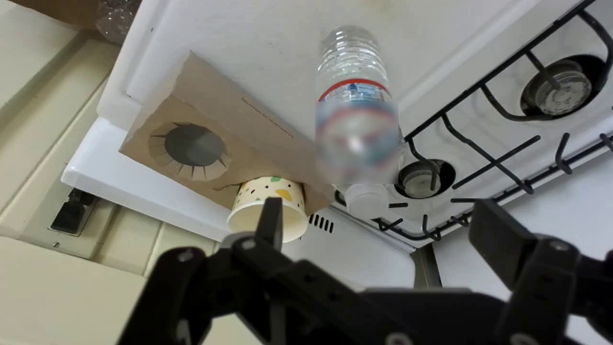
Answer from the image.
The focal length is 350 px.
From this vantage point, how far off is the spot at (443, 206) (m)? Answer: Roughly 0.610 m from the viewpoint.
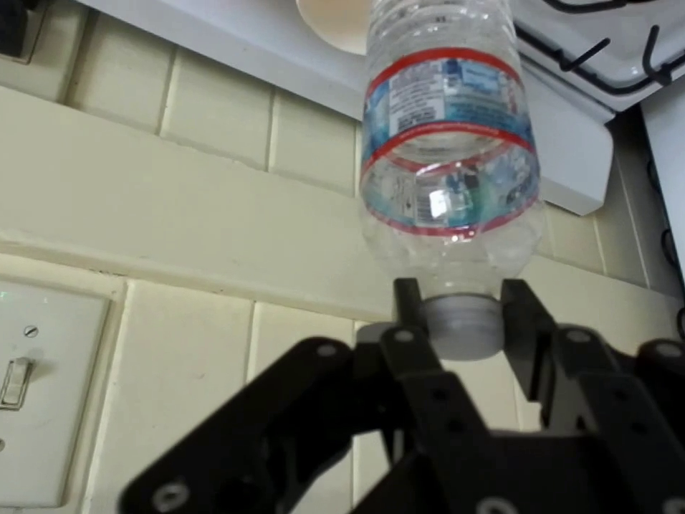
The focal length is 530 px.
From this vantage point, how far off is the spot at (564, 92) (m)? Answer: Roughly 0.562 m from the viewpoint.
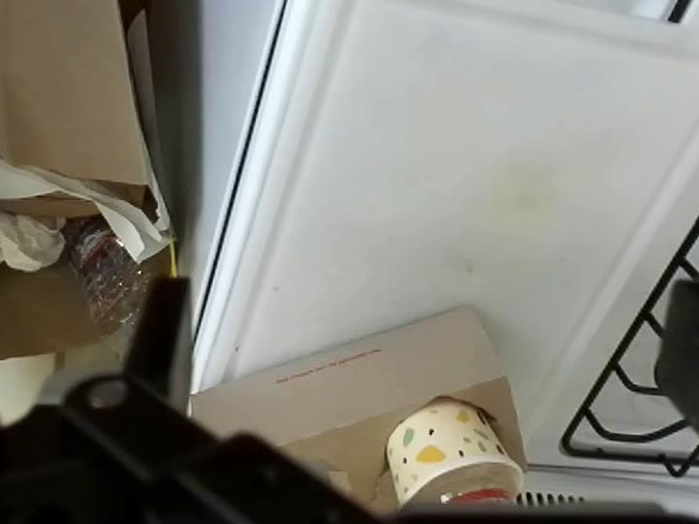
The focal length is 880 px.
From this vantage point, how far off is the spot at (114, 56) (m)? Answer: Roughly 0.716 m from the viewpoint.
